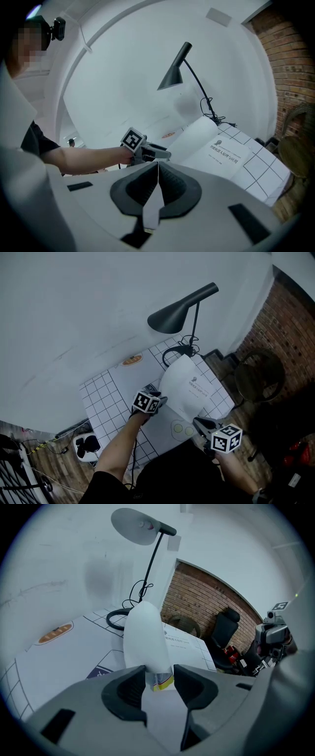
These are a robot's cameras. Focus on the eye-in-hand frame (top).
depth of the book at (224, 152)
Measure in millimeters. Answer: 217
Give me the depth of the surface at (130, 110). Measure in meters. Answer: 0.648
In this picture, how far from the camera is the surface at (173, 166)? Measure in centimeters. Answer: 8.9
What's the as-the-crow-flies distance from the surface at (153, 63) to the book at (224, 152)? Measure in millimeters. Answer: 715
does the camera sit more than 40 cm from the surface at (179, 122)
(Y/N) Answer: Y.
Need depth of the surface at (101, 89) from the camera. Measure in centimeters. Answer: 61.3
